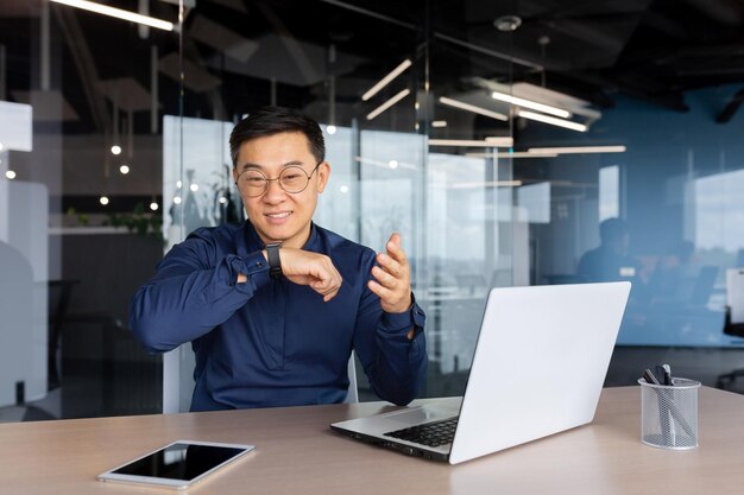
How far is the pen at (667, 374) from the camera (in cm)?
114.0
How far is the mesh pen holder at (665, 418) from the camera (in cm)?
114.0
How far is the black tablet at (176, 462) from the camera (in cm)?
99.4
